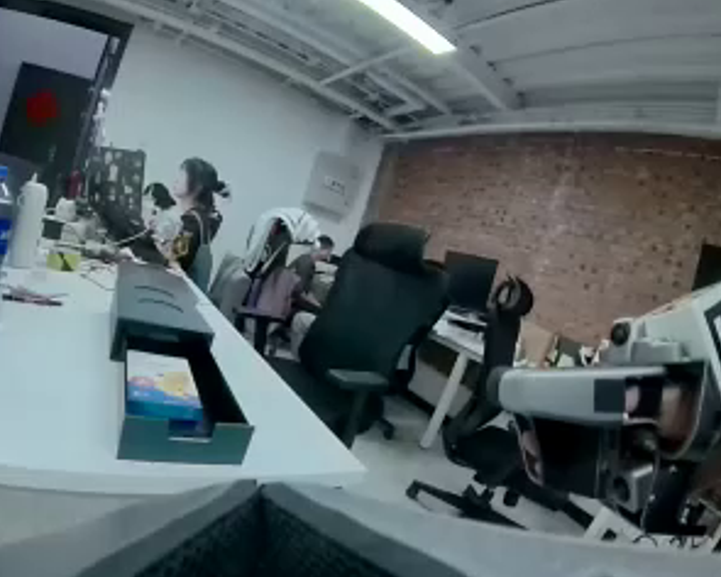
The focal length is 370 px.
> Is it the case that the container at (164, 331) is closer to the camera than the small package at (164, 394)? Yes or no?
no
> Depth-wise, which is further back, point (372, 309) or point (1, 341)? Use a full sentence.
Seen from the camera, of point (372, 309) and point (1, 341) the further one is point (372, 309).
> From where this photo was taken, how far away is point (201, 64)? Tell me briefly.
In camera coordinates, point (201, 64) has a depth of 308 cm.
> What's the z-distance of point (189, 11) from the camera? Tell me briefly.
By my estimate, point (189, 11) is 253 cm from the camera.
